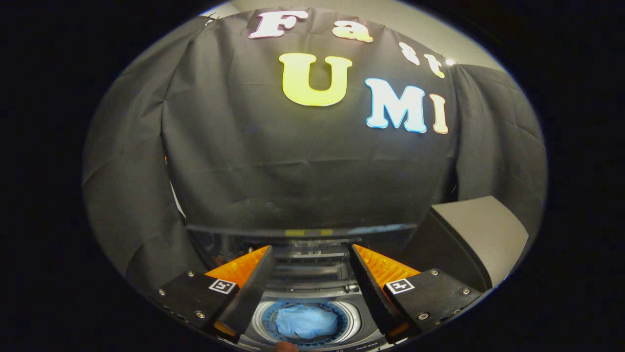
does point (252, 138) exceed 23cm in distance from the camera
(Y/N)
Y.
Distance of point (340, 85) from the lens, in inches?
22.4in.
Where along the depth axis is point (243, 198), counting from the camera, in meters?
0.633m.
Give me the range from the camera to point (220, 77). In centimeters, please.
41.1cm.
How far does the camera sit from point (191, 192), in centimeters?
52.8cm.
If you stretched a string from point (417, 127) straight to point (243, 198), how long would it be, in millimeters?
950mm.
